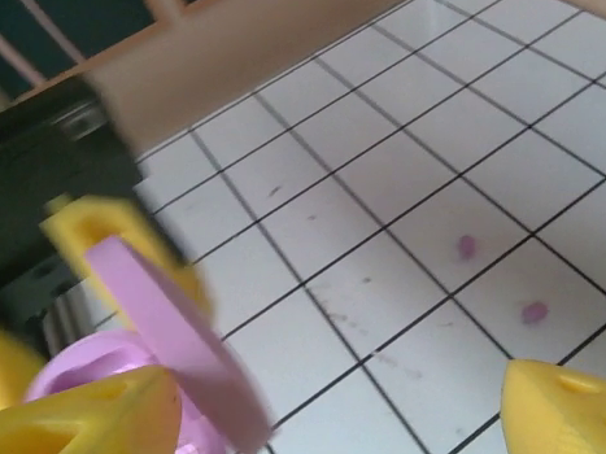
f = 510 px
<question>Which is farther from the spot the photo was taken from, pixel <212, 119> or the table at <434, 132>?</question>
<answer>pixel <212, 119></answer>
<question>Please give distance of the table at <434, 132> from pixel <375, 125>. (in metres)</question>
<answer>0.071 m</answer>
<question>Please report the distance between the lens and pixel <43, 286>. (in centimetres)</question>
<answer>18.2 cm</answer>
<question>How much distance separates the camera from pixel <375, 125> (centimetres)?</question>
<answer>60.5 cm</answer>
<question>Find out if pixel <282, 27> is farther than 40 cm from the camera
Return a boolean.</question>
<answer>true</answer>
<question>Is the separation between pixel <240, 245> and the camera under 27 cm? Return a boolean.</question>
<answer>false</answer>
